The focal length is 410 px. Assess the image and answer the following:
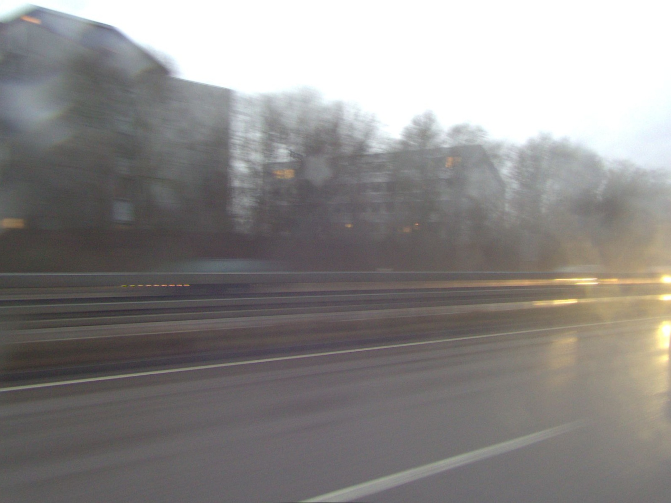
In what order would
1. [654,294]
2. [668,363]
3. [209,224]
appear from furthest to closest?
[209,224] → [654,294] → [668,363]

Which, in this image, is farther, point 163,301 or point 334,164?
point 334,164

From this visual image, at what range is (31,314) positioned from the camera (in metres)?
5.56

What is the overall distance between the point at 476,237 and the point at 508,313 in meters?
30.1

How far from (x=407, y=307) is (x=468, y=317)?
1440 millimetres

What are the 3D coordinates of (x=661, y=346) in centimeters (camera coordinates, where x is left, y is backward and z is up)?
(-580, -747, -162)

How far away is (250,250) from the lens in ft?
99.0

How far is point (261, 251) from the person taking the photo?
3096cm

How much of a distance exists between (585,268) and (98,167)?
80.7 feet

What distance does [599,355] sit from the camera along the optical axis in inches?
255

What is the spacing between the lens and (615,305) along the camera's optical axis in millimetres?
12898

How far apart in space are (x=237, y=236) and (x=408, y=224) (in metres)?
18.7

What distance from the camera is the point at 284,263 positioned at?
25.2 feet

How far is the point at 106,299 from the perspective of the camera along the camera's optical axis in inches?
247

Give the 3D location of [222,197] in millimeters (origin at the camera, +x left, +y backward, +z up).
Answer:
(7396, -26845, 3394)

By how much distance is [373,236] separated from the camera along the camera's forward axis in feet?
133

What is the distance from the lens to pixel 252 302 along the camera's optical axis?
7.11 m

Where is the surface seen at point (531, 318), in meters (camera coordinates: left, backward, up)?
(-4.84, -10.33, -1.59)

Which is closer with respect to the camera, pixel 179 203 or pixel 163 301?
pixel 163 301

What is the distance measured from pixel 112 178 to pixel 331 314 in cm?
1916

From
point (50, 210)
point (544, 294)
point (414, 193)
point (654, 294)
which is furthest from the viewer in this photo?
point (414, 193)

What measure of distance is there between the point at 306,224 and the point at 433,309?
65.1 ft

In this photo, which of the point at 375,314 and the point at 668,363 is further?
the point at 375,314
